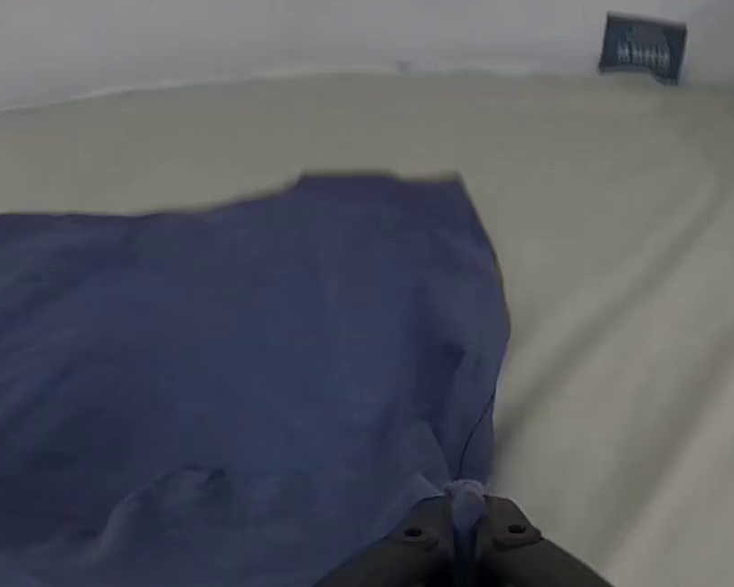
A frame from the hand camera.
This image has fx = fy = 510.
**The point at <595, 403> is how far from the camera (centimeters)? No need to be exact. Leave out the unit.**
31

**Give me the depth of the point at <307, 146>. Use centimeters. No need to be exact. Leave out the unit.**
61

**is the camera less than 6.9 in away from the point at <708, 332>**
no

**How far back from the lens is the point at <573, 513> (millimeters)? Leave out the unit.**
257

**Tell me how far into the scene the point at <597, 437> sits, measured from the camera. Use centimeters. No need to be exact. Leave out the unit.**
29

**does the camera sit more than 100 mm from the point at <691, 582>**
yes

